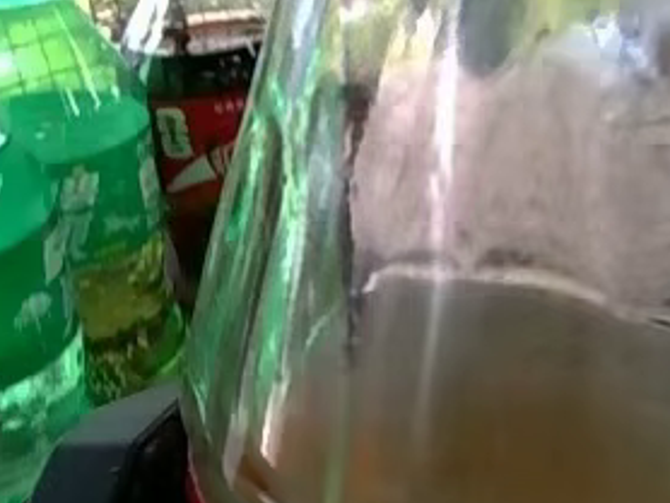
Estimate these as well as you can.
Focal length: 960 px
> How far are pixel 162,446 and pixel 25,95 from each other? [cm] Roughly is fine. Spell it out.
twenty centimetres
> How far are pixel 6,237 and pixel 194,148 from each other? [cm] Roughly is fine. Spell it out.
nine centimetres
> How far are pixel 68,181 and pixel 124,468 from each other? [cm] Roughly is fine. Spell it out.
nineteen centimetres
